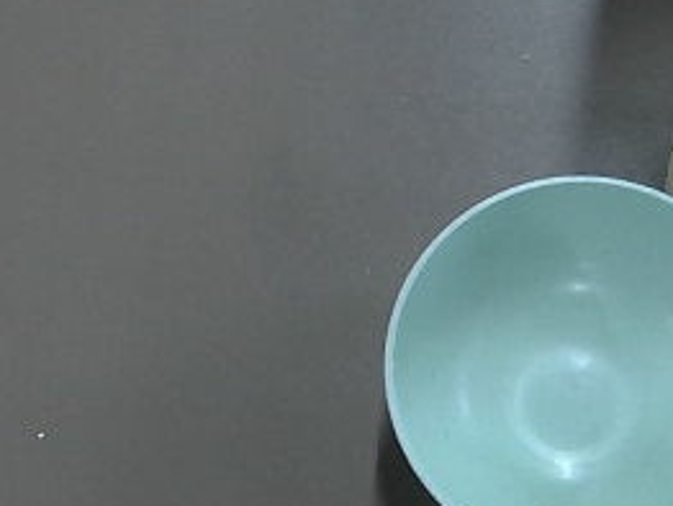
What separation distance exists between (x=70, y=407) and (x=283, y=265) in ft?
0.326

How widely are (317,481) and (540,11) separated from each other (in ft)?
0.698

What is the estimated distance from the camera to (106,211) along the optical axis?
0.494 meters

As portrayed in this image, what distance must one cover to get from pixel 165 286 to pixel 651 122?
20.5 centimetres

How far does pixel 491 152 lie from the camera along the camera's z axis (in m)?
0.481

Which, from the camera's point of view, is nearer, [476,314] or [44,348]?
[476,314]

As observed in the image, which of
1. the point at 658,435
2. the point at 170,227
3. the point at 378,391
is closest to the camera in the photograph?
the point at 658,435

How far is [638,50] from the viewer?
0.486 meters

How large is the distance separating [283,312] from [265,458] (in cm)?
5.8

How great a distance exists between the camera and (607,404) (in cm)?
43.3

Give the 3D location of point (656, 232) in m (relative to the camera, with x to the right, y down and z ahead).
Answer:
(0.113, -0.008, 0.415)

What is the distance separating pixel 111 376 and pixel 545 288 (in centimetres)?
17.3

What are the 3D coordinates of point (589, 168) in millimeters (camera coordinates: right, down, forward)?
(101, -34, 474)

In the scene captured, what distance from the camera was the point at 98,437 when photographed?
46.7 cm

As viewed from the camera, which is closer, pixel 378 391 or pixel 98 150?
pixel 378 391

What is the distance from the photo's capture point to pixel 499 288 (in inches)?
17.14

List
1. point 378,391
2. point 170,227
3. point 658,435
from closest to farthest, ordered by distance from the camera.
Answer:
point 658,435 < point 378,391 < point 170,227

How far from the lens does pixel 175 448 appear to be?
46.1 cm

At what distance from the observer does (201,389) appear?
0.467 m

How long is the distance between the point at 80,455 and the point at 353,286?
4.88 inches

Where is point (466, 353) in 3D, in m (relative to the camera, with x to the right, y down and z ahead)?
(0.048, 0.037, 0.434)

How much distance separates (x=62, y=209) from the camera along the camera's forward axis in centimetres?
49.7
